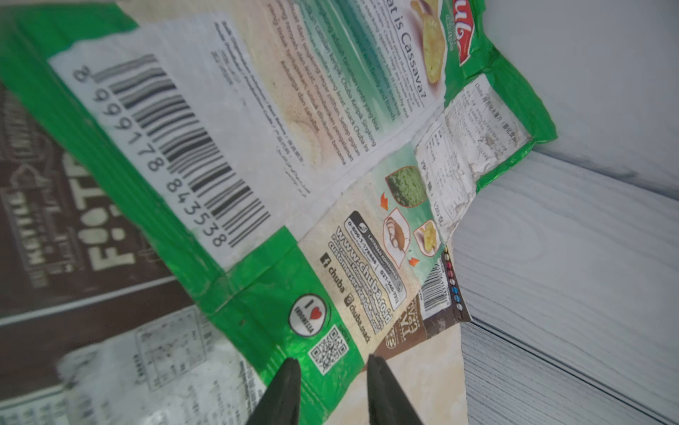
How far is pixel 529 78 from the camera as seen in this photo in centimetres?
19.3

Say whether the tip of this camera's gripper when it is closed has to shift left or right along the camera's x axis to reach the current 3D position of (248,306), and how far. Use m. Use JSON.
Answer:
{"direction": "left", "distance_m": 0.036}

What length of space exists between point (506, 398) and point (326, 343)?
30.6cm

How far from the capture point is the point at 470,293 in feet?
0.936

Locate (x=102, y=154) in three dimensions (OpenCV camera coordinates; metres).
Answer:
(-0.074, -0.021, 0.075)

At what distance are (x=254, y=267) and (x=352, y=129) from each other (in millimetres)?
84

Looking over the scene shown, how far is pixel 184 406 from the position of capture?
98 millimetres

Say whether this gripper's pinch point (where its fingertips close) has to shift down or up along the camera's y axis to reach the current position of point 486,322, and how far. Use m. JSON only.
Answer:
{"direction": "down", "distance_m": 0.055}

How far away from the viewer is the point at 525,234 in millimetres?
228

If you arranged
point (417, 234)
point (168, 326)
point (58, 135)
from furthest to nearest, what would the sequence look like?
1. point (417, 234)
2. point (168, 326)
3. point (58, 135)

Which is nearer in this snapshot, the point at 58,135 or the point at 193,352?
the point at 58,135

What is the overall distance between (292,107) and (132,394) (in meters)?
0.123

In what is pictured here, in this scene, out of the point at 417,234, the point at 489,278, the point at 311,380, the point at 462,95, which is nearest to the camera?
the point at 311,380

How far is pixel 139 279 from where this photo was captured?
86 mm

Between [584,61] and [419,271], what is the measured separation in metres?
0.182

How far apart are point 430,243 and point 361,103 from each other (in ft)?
0.333

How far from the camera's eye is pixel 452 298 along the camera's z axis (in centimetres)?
20.1

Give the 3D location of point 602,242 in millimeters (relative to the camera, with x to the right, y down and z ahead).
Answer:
(214, 11, 189)

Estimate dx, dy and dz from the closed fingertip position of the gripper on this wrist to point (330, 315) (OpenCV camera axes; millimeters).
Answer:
(-3, -9, 24)

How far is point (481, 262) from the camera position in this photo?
26.7 cm

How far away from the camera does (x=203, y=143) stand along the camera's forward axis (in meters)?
0.088

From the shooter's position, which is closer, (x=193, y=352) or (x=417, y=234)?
(x=193, y=352)

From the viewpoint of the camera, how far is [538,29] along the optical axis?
0.180 metres

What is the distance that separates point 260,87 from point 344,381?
0.141 metres

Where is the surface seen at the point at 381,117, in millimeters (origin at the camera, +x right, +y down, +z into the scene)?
(27, -60, 140)

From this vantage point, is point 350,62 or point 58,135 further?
point 350,62

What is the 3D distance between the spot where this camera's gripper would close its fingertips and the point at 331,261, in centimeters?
4.2
